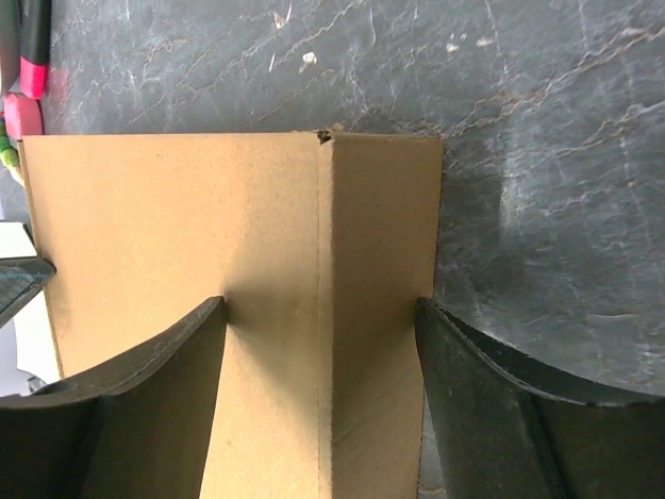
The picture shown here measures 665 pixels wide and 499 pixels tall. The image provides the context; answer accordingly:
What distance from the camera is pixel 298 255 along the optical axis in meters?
0.114

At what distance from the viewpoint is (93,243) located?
0.695 feet

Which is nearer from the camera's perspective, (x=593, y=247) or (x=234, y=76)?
(x=593, y=247)

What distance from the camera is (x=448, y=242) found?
151 millimetres

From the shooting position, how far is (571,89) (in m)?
0.117

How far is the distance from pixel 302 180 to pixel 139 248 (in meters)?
0.103

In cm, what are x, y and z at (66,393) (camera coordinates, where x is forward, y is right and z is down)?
(7.0, -4.6, 2.5)

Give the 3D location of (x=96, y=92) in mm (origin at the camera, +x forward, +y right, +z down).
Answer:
(312, -180, -120)

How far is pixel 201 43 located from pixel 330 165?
0.536 feet

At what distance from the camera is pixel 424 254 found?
0.473 ft

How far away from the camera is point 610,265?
12.0 cm

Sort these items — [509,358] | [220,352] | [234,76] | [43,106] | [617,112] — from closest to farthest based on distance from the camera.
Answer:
1. [509,358]
2. [617,112]
3. [220,352]
4. [234,76]
5. [43,106]

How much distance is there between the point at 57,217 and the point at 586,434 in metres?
0.275

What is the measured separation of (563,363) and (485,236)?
1.86 inches

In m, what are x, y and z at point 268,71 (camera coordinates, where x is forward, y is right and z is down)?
(0.192, -0.030, -0.082)

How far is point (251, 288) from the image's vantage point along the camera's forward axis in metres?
0.130

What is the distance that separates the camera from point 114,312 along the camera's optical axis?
0.683 feet

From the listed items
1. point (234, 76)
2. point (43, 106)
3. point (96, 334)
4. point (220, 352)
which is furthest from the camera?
point (43, 106)

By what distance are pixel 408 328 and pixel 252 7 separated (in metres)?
0.160

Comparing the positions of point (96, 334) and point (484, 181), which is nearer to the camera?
point (484, 181)

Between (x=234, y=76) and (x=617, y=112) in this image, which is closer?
(x=617, y=112)

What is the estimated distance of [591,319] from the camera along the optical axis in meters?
0.125

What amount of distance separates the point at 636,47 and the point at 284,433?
0.484 ft
